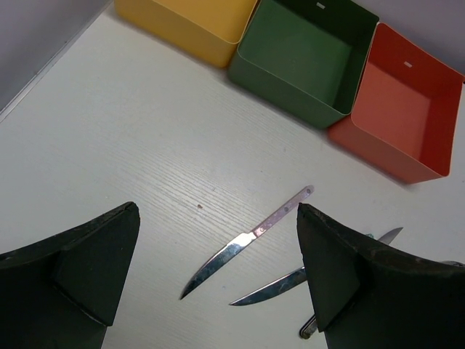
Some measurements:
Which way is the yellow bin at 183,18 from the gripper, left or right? left
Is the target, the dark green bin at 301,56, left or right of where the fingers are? right
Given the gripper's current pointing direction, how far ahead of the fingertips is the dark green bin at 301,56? 0.376 meters
